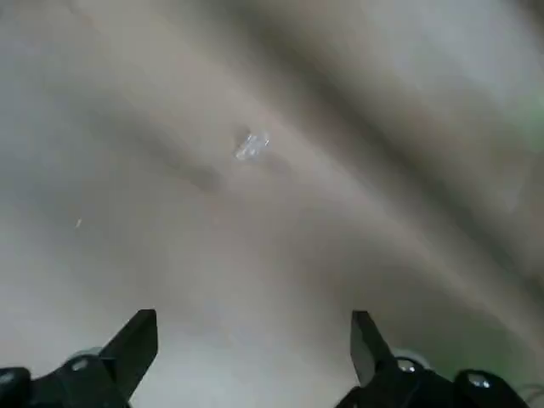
The left/right gap between the gripper fingers and the vial at x=253, y=145 measures 1.1 inches to the left.
For the fingers to point right at the vial at x=253, y=145, the wrist-cam view says move up.
